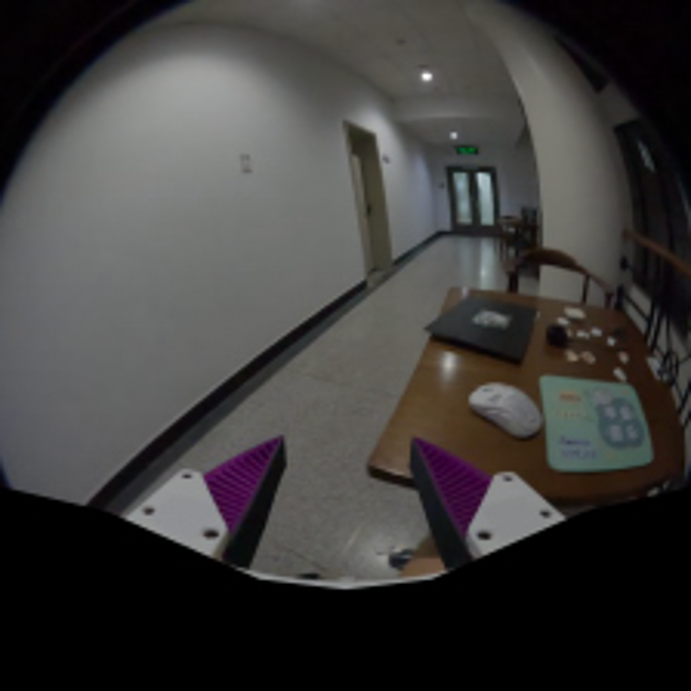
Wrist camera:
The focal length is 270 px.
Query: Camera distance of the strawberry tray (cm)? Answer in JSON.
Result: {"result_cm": null}
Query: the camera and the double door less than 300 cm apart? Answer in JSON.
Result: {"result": false}
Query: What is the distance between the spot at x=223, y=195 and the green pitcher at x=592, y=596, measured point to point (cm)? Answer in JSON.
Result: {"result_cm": null}
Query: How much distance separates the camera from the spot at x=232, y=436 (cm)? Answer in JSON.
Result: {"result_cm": 139.1}
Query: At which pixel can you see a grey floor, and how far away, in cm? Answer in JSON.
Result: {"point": [325, 387], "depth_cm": 170.4}
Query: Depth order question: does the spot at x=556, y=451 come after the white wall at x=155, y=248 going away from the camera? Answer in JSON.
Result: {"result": false}
